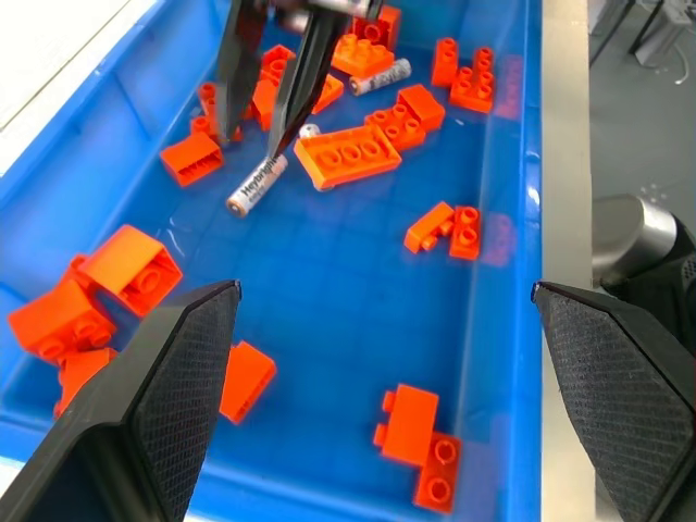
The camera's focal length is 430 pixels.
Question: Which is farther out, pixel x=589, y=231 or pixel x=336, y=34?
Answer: Pixel x=589, y=231 is further.

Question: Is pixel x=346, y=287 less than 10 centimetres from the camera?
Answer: No.

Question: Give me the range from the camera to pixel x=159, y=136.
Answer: Looks like 27.1 centimetres.

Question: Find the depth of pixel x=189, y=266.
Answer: Around 23.3 centimetres.

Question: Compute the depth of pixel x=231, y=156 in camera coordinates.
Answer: It's roughly 27.2 centimetres from the lens.

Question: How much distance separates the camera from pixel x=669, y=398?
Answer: 6.1 centimetres.

